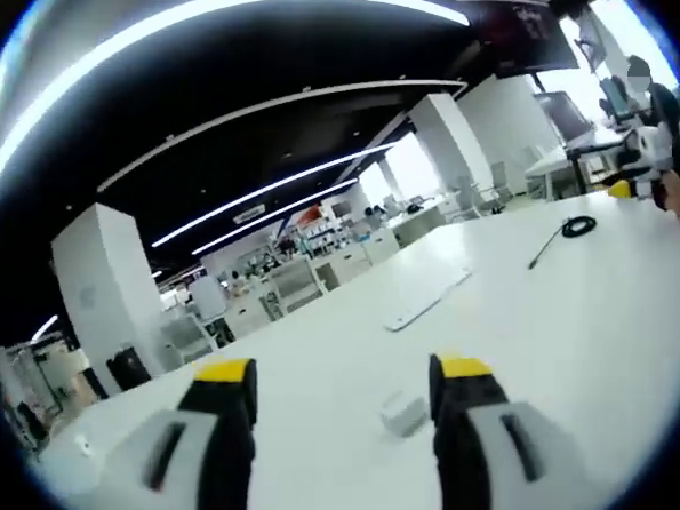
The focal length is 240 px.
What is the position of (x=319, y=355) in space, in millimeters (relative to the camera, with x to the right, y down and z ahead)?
(-46, 224, 507)

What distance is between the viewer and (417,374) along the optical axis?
30.1 centimetres

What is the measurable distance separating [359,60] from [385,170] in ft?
9.979

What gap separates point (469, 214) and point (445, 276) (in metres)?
2.331

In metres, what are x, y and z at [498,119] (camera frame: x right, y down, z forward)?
(3.260, -2.726, 3.537)

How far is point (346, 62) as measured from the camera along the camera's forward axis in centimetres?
237.7

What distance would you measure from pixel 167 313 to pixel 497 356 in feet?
8.688

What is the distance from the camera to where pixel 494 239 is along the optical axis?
0.643 metres

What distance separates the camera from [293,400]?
36.4 centimetres

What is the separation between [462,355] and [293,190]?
5.197 m

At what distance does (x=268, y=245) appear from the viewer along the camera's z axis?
451.1 cm

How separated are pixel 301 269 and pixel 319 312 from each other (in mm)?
1494

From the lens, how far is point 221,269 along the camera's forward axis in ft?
14.512

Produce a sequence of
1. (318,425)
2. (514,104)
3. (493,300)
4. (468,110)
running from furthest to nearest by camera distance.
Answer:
(468,110), (514,104), (493,300), (318,425)

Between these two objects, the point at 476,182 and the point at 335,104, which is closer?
the point at 335,104

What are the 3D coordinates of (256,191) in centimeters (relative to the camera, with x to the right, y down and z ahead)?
(-170.2, -128.6, 459.2)

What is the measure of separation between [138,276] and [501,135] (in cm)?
666.6

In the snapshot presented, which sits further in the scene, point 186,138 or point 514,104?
point 514,104

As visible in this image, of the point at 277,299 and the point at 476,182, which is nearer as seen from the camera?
the point at 277,299

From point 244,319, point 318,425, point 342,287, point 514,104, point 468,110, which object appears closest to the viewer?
point 318,425

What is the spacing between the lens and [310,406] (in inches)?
13.10

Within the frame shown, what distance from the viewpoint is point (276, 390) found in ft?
1.380

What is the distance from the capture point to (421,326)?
426 millimetres
